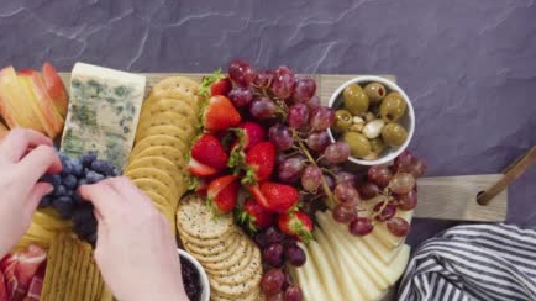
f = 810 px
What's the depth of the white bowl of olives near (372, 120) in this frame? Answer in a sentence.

The distance from the camera to the white bowl of olives near (372, 120) is 78.5 cm.

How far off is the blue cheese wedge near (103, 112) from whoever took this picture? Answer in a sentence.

The picture puts the blue cheese wedge near (103, 112) at a depth of 80.6 cm.

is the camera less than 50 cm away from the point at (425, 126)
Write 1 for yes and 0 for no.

0

